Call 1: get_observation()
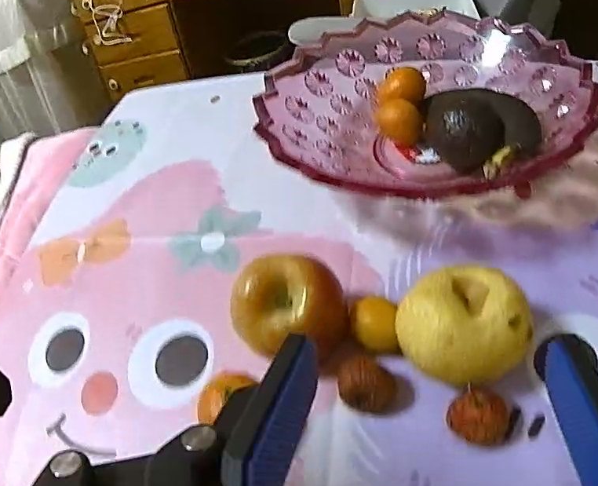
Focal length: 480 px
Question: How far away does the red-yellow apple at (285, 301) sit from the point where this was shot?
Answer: 10.3 inches

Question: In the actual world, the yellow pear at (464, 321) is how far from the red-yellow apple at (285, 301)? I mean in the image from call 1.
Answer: 3.8 inches

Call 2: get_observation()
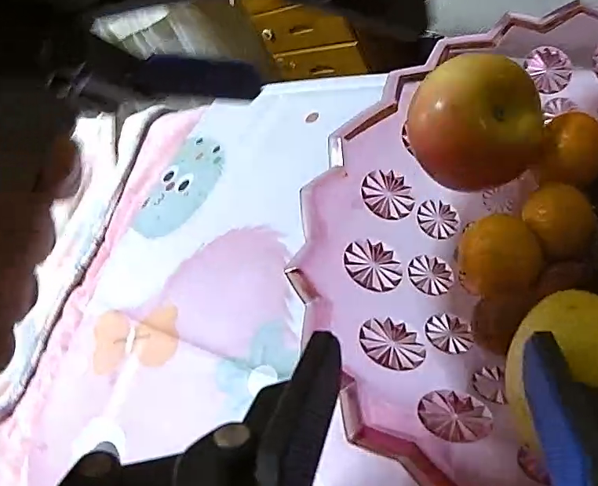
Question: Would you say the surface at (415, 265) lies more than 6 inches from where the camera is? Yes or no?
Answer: Yes

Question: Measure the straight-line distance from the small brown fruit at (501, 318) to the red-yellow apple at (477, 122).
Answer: 3.3 inches

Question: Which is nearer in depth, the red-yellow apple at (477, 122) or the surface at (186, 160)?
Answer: The red-yellow apple at (477, 122)

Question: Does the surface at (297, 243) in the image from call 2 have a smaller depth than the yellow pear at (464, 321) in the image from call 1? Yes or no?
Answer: No

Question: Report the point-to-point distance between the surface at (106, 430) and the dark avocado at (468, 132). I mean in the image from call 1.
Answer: 13.0 inches

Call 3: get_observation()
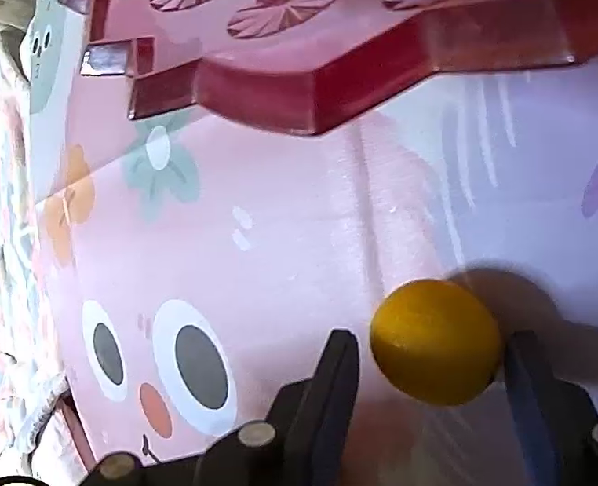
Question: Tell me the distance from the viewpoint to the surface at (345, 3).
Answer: 3.4 inches

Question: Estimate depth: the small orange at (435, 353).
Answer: 4.2 inches

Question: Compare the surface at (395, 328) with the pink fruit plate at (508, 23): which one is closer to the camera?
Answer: The pink fruit plate at (508, 23)

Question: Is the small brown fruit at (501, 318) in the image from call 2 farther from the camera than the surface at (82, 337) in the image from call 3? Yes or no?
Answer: No

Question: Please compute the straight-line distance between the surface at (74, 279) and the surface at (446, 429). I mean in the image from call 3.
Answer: 10.8 inches

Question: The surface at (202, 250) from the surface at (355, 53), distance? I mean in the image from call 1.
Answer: 9.2 inches

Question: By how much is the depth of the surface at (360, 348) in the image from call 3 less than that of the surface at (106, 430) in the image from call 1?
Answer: 5.3 inches

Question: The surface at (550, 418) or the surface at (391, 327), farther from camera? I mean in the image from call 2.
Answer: The surface at (391, 327)

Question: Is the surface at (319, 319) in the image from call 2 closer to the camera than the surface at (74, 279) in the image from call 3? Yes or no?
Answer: Yes

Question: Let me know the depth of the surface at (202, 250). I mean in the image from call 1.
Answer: 14.7 inches

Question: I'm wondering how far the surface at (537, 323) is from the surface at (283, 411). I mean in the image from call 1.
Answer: 8.7 inches

